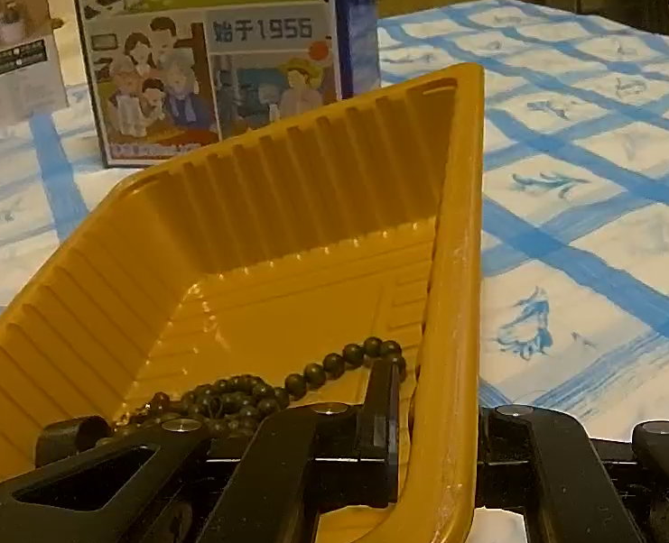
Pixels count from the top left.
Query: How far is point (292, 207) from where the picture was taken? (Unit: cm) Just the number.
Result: 35.4
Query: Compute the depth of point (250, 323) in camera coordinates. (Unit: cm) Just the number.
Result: 29.6
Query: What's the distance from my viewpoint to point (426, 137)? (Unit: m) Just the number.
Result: 0.309
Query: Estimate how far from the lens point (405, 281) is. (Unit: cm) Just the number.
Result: 27.8
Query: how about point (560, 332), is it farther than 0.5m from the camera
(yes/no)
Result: No
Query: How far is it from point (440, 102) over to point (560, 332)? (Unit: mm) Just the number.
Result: 122
